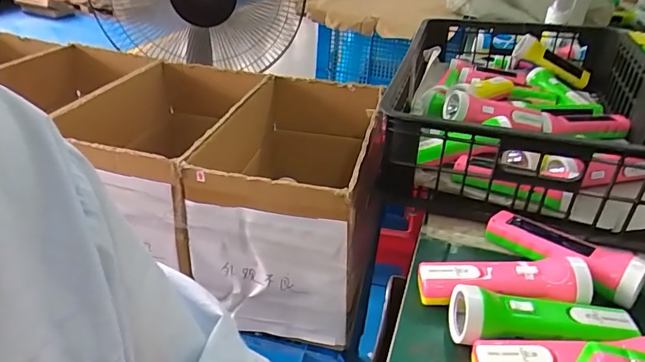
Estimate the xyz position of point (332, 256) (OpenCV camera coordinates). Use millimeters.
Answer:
(12, 91, 543)

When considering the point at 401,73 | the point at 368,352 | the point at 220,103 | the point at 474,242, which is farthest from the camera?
the point at 368,352

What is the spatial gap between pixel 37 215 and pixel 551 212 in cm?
57.5

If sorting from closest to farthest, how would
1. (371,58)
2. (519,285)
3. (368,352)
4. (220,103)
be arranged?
(519,285)
(220,103)
(368,352)
(371,58)

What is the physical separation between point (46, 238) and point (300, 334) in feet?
1.65

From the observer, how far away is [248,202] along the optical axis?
53.4cm

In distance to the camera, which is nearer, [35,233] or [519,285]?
[35,233]

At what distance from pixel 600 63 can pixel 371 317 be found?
86.3 centimetres

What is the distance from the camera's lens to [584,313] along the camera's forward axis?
16.33 inches

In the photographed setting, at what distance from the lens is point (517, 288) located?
0.45 m

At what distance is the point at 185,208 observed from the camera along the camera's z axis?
1.850 feet

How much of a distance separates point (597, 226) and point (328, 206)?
0.34 m

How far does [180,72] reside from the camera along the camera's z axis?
84.4 centimetres

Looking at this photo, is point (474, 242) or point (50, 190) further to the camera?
point (474, 242)

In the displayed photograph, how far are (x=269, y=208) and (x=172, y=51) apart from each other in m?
0.61

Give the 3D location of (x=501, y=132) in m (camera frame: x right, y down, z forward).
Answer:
(0.203, -0.055, 0.512)

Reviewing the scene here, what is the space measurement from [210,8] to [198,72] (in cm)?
11.9

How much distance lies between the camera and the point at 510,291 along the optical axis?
445mm

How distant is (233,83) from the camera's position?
830 millimetres

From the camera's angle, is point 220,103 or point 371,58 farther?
point 371,58

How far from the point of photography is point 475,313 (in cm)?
41.2

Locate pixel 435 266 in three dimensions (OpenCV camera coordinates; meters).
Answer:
(0.118, 0.090, 0.473)

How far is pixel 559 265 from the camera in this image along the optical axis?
457mm
